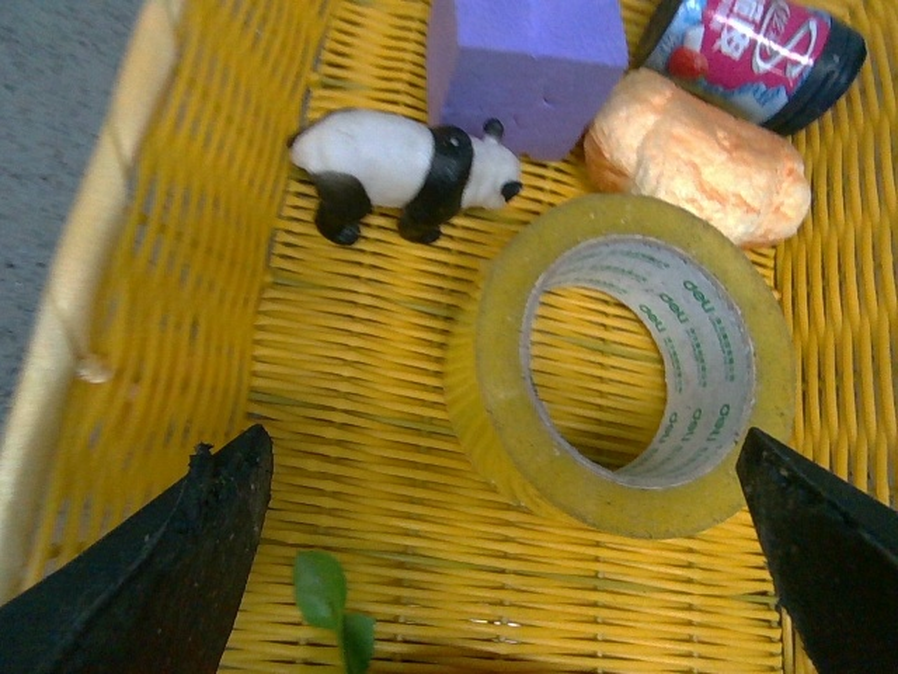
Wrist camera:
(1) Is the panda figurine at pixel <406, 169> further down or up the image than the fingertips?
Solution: In the image, the panda figurine at pixel <406, 169> appears further up.
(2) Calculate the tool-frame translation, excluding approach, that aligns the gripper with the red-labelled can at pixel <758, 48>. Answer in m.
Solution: Move the gripper 0.115 m to the right and 0.059 m up.
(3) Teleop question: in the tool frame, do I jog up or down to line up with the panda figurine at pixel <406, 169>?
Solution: In the gripper frame, the vertical direction toward the panda figurine at pixel <406, 169> is up.
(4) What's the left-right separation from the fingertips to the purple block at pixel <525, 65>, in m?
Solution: From here, 0.015 m to the right.
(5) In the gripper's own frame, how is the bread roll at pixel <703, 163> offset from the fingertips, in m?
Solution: Measured from the fingertips in the end effector's frame, the bread roll at pixel <703, 163> lies 0.080 m to the right, 0.024 m up and 0.123 m forward.
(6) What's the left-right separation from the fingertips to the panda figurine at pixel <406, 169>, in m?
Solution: From here, 0.024 m to the left.
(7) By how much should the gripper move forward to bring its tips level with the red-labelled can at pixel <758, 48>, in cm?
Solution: I'd say 17.4 cm.
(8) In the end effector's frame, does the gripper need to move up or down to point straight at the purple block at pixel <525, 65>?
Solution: In the gripper's own frame, the vertical direction toward the purple block at pixel <525, 65> is up.
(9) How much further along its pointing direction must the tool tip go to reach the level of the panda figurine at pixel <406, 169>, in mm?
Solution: Estimated 107 mm.
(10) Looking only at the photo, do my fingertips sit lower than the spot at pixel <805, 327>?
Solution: Yes.
